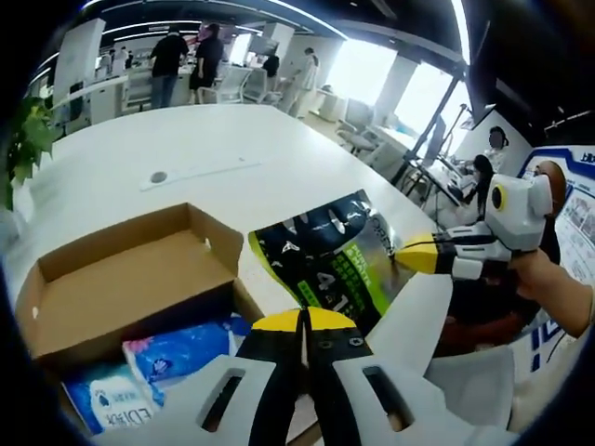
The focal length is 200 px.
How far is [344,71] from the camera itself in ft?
12.84

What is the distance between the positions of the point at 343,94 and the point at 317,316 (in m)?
5.32

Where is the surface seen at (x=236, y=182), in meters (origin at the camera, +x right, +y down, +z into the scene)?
(-0.144, -0.083, 0.393)

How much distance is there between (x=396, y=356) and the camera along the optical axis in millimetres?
227

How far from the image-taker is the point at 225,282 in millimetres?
150

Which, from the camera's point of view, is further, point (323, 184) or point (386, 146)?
point (386, 146)

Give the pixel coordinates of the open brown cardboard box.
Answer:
[121,279]

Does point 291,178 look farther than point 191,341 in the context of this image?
Yes

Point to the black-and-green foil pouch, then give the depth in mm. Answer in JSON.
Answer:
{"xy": [330, 260], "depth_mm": 153}

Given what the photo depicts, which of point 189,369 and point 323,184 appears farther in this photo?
point 323,184

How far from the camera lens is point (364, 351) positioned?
0.196ft

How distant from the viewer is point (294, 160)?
549 millimetres

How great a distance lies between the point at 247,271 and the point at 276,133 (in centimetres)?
57.2

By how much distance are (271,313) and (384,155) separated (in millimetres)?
2389

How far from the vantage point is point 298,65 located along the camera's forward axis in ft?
8.76

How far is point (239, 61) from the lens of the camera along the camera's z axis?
2797 mm

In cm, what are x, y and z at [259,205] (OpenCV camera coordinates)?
(-8.5, -3.0, 36.7)

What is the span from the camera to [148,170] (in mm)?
324

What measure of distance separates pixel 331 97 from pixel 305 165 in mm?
4299
